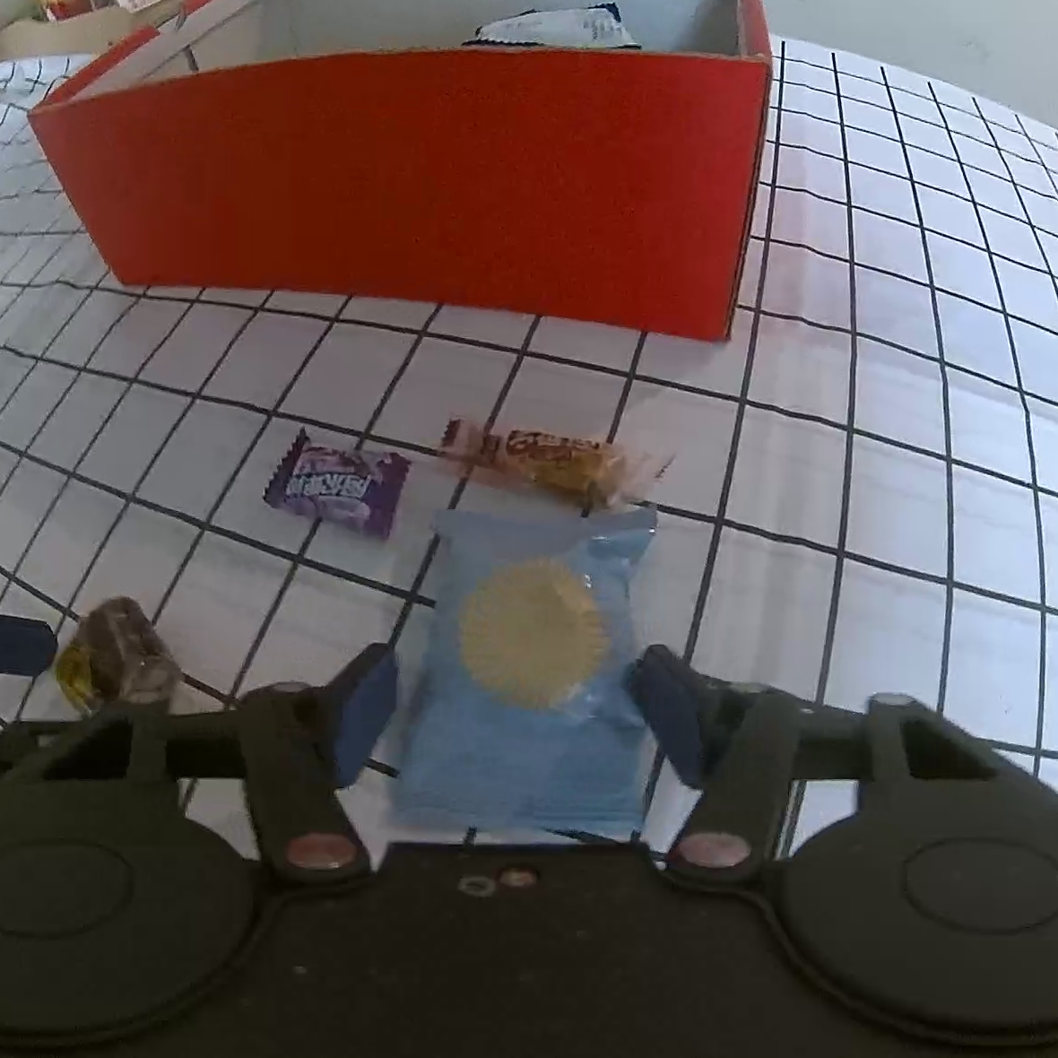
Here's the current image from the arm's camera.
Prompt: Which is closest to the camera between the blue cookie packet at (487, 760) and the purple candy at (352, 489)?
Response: The blue cookie packet

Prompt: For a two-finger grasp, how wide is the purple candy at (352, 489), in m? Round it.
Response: ~0.02 m

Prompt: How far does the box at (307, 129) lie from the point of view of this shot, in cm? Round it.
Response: ~17 cm

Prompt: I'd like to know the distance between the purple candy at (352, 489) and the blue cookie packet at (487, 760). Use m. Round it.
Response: ~0.09 m

